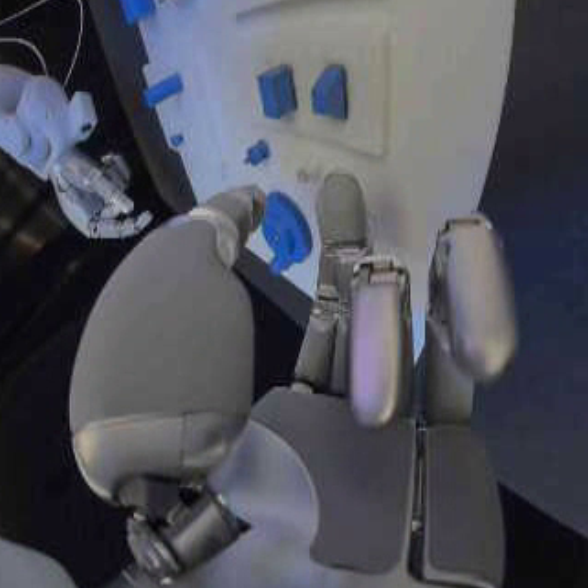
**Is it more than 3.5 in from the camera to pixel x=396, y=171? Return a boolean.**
True

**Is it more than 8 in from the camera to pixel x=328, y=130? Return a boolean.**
False

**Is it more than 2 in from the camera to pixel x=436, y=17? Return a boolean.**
True

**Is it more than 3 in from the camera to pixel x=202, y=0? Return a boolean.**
True

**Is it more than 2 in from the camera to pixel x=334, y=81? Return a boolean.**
True

